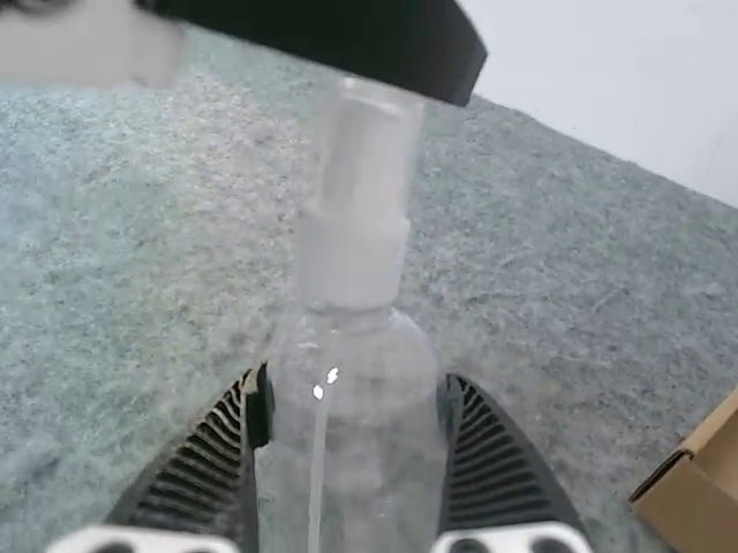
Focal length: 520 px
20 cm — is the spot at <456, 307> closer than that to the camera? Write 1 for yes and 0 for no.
0
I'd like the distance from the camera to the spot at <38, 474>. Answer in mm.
Roughly 223 mm.
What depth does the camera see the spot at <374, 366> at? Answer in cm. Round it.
The spot at <374, 366> sits about 12 cm away.
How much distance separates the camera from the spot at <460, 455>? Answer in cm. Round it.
About 10 cm from the camera.
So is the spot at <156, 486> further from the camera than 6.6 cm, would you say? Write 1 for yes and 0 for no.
1
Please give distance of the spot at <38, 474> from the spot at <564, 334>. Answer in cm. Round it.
About 26 cm apart.
